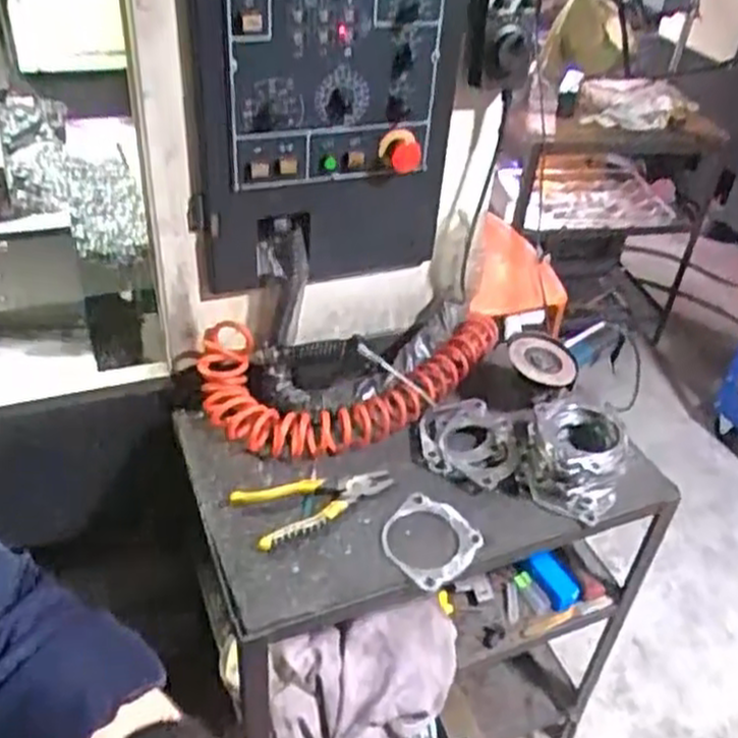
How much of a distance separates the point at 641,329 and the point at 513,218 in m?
0.596

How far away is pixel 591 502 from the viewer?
986 mm

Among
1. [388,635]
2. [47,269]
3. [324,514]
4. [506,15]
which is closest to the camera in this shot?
[506,15]

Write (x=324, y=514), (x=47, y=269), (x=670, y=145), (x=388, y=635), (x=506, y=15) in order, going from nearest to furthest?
(x=506, y=15) → (x=324, y=514) → (x=388, y=635) → (x=47, y=269) → (x=670, y=145)

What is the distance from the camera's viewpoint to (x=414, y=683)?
40.51 inches

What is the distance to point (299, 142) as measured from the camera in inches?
36.02

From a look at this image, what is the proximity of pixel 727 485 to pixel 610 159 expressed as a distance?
3.107ft

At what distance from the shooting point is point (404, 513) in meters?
0.979

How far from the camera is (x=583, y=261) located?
2.295 metres

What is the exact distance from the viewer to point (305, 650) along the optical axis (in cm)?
102.1

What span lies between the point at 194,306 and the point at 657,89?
5.277ft

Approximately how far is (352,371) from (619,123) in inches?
50.64

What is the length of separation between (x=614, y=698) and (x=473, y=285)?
920mm

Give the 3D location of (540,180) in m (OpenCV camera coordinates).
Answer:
(0.467, -0.514, 2.115)

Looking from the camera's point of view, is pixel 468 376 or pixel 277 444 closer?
pixel 277 444

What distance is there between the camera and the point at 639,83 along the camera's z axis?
2.130 m

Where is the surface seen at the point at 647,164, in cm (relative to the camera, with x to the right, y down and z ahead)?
(78.5, -57.6, 215.7)

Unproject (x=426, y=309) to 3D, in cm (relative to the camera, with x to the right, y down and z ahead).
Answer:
(8.6, -8.9, 117.9)

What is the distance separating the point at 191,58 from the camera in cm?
79.1

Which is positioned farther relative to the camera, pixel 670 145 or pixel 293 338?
pixel 670 145

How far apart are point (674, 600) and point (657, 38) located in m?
1.700

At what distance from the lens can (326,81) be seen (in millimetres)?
866
